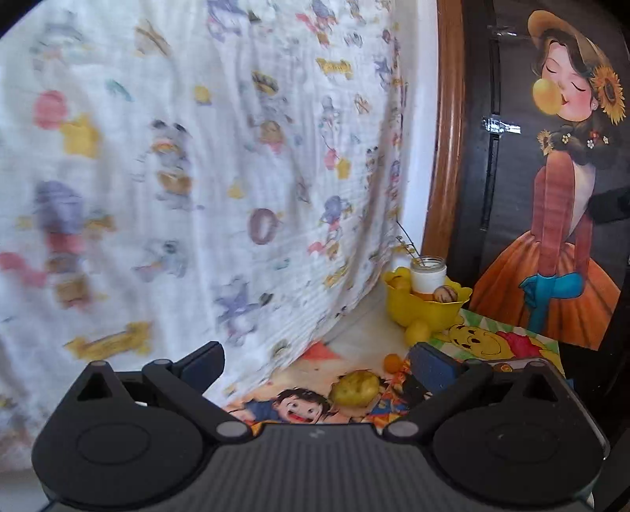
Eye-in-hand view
(1) Tell me the distance from the viewpoint to pixel (201, 333). Measure in millimetres. Roughly is fine. Answer in JSON.
Solution: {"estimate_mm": 240}
(2) Let me know the depth of pixel (167, 137). Measure in millimetres. Roughly is fine. Answer in JSON.
Solution: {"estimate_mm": 178}
(3) Give me the direct distance from pixel (167, 137) to pixel (389, 28). Measure in millimetres. Roughly is fine. Answer in JSON.
Solution: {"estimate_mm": 470}
(4) Range to pixel (393, 299), in millimetres? Roughly is fine. Answer in JSON.
Solution: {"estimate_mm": 623}
(5) Tell me the distance from the viewpoint to pixel (175, 352). Measure in millimetres. Roughly is fine. Answer in JSON.
Solution: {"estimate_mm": 222}
(6) What's the distance to pixel (389, 28) from the camera position, in millimetres? Roughly is fine. Answer in JSON.
Solution: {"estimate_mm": 382}
(7) How far is pixel (393, 299) away from pixel (175, 352), in millimetres? Roughly is fine. Answer in JSON.
Solution: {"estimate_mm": 493}
